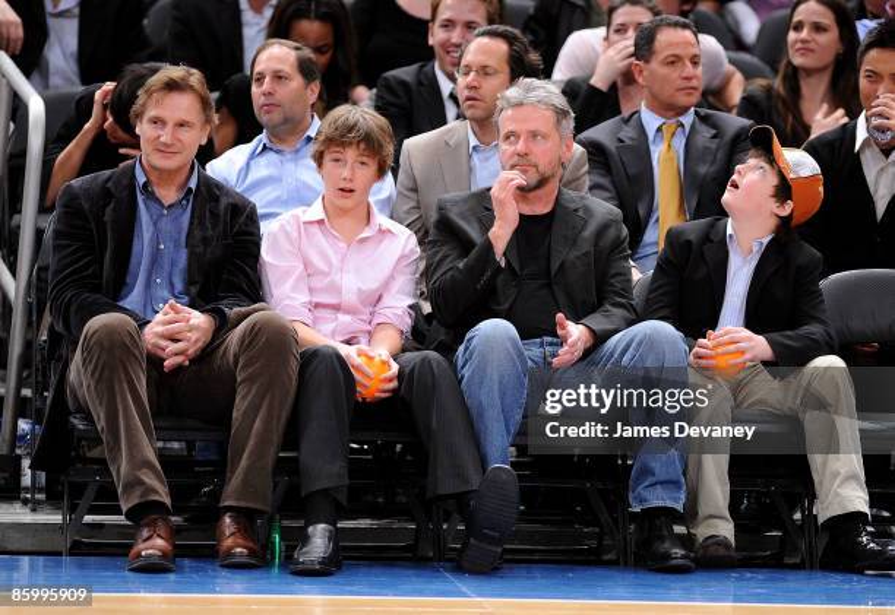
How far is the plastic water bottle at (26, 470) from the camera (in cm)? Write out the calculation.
Edge pixels: (25, 418), (34, 509)
Actual size ≈ 32.1 cm
Size in pixels = √((34 − 25)² + (509 − 418)²) = 91 px
Focal length ≈ 3020 px
Depth = focal length × actual size / size in pixels = 3020 × 32.1 / 91 = 1065.3 cm
